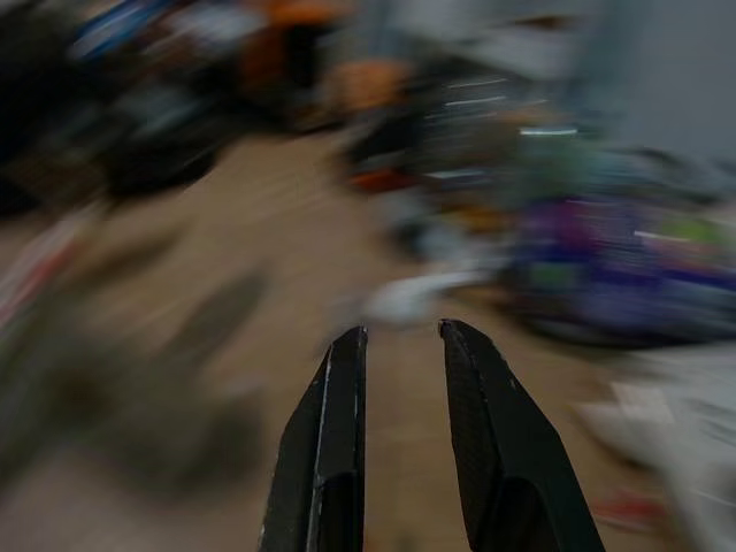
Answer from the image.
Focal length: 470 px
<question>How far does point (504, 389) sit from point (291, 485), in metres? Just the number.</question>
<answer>0.038</answer>
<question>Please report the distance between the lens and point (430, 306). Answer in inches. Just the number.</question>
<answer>9.4</answer>
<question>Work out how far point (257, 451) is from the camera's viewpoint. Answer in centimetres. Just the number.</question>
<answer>16.3</answer>
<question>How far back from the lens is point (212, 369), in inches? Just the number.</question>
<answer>7.5</answer>
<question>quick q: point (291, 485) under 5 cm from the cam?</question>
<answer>nope</answer>
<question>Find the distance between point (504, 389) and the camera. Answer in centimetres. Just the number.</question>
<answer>7.9</answer>
